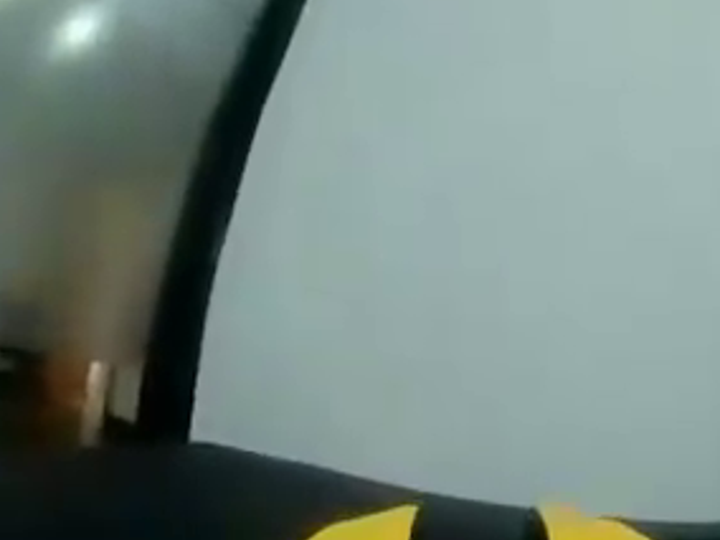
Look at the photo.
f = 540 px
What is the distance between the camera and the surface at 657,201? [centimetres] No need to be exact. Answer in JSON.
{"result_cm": 61}
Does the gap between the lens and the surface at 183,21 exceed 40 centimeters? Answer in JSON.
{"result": true}
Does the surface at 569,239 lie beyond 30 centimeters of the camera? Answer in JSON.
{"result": true}
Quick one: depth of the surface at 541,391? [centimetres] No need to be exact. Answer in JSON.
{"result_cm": 60}
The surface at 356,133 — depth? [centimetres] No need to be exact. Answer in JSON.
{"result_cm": 74}
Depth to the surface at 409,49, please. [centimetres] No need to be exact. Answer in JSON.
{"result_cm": 75}
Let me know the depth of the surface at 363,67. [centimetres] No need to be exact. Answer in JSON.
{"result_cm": 76}
